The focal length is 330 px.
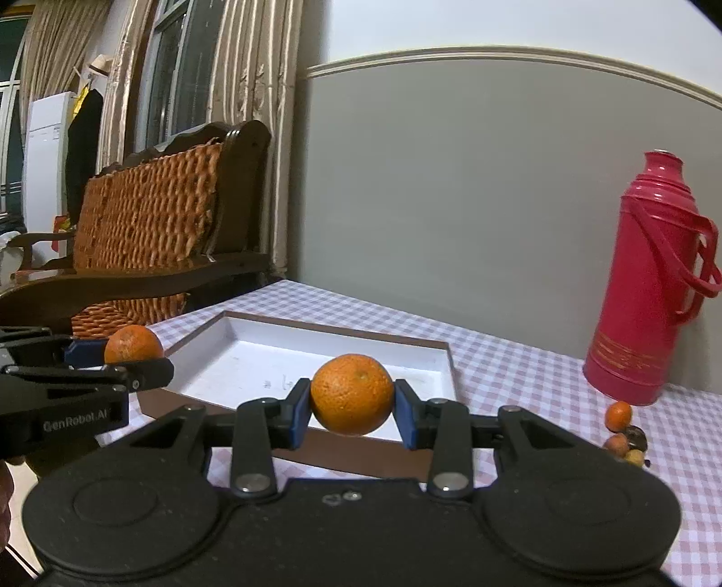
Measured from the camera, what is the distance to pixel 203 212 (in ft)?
2.329

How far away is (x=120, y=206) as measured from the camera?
3.452 ft

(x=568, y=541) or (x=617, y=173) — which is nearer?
(x=568, y=541)

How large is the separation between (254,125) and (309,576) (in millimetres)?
841

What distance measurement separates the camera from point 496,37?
1.536 ft

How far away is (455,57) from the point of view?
0.514 metres

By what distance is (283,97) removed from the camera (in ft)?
2.291

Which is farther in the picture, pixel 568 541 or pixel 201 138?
pixel 201 138

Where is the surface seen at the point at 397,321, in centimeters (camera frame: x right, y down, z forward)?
(8.2, 2.8, 62.0)

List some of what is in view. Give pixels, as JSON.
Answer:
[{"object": "red thermos", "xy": [650, 289]}]

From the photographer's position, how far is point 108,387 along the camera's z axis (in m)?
0.121

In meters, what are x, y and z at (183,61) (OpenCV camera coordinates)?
(-0.824, -1.194, 1.157)

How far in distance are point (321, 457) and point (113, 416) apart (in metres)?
0.190

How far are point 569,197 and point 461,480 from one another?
0.596 metres

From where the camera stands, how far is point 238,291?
0.758 metres

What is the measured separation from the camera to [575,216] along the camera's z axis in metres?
0.480

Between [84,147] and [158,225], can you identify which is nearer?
[158,225]

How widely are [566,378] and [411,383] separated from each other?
0.254 meters
